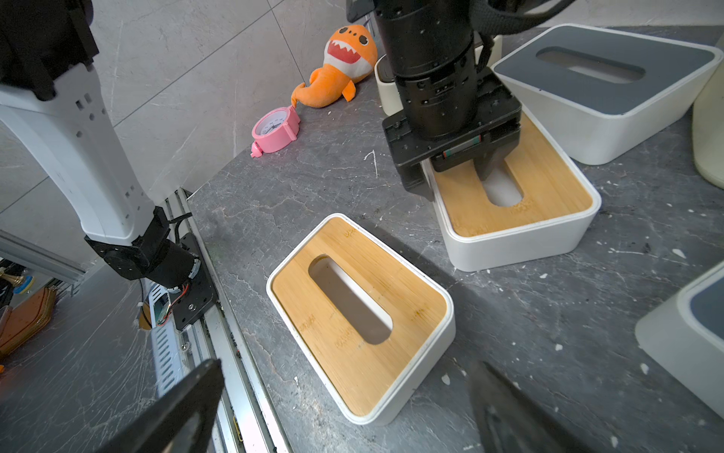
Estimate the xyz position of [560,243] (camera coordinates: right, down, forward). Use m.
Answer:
(0.199, 0.014, 0.239)

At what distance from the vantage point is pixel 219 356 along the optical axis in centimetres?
33.6

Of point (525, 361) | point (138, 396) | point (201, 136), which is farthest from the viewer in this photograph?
point (201, 136)

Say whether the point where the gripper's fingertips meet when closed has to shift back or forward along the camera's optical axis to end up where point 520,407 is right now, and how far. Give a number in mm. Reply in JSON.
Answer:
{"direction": "back", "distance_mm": 23}

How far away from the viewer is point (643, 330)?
199 millimetres

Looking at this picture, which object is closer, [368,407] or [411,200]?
[368,407]

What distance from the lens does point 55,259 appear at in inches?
22.24

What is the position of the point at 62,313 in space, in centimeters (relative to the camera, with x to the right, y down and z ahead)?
(-60.2, 17.0, 53.1)

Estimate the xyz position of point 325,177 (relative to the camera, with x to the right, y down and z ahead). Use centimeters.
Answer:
(-4.3, -8.4, 46.0)

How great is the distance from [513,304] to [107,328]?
0.630m

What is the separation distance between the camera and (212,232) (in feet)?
1.634

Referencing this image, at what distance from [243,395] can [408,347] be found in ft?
0.698

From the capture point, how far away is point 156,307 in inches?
16.74

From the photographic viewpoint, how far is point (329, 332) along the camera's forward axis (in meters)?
0.234

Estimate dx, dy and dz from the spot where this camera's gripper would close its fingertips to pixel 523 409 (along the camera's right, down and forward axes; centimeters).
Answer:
(4.8, -0.3, -2.4)

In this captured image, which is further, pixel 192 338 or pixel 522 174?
pixel 192 338

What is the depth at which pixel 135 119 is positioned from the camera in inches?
22.11

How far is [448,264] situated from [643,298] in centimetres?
15.5

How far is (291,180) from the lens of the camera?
0.495 meters

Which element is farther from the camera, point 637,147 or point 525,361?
point 637,147

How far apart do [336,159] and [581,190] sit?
1.164ft

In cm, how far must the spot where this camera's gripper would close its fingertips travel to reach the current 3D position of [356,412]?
12.6

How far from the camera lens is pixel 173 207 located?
0.617m

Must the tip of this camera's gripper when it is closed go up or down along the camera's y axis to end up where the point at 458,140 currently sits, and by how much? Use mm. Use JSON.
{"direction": "up", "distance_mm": 115}

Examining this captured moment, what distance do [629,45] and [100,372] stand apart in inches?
32.18

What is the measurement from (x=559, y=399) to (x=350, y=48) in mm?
621

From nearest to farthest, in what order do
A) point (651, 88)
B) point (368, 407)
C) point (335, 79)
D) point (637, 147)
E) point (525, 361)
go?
point (368, 407)
point (525, 361)
point (651, 88)
point (637, 147)
point (335, 79)
